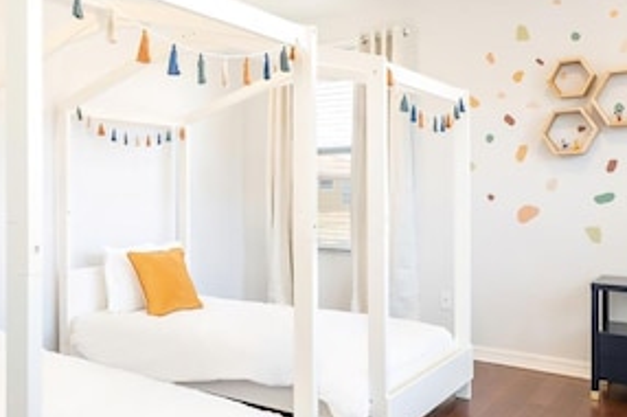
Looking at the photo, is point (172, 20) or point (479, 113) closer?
point (172, 20)

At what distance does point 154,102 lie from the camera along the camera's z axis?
14.7 feet

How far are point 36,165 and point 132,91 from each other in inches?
125

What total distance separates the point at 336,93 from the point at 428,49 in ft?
2.57

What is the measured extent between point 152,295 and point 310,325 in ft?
6.10

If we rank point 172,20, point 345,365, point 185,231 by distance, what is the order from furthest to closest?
1. point 185,231
2. point 345,365
3. point 172,20

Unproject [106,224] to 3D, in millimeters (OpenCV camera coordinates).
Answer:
(-1361, 115, 4083)

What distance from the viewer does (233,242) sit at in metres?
5.19

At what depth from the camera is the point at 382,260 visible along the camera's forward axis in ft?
8.82

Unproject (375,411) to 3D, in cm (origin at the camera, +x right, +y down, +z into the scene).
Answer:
(27, 89, 266)

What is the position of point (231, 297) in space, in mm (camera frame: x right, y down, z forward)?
(-679, 744, 5108)

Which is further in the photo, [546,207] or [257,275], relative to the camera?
[257,275]

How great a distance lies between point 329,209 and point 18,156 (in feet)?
12.1

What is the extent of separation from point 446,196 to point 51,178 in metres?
2.59

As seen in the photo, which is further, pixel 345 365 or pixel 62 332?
pixel 62 332

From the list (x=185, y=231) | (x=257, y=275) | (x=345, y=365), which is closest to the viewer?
(x=345, y=365)

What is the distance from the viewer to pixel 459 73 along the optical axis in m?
4.29

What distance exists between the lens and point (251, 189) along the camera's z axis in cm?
529

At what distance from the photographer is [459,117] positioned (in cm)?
342

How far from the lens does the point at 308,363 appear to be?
2.11 meters

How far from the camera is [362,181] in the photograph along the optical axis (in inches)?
171

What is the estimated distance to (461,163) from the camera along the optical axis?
3.51 metres

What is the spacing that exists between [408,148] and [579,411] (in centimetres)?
203
